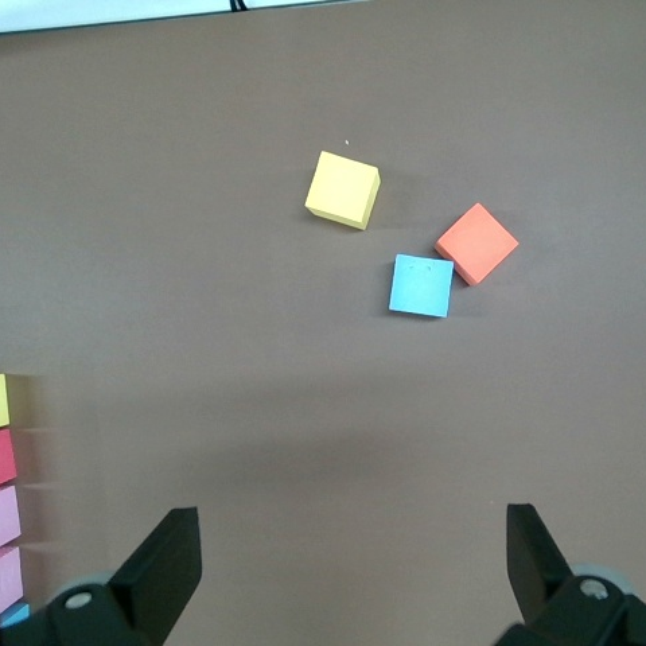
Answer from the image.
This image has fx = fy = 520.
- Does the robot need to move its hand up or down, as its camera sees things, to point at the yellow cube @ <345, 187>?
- up
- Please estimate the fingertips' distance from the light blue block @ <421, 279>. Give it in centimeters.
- 40.0 cm
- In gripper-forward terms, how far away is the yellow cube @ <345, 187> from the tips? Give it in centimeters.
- 40.3 cm
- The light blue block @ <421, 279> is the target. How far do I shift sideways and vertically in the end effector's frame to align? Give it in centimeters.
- 5.0 cm right, 6.3 cm up
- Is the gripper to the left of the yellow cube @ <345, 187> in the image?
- no
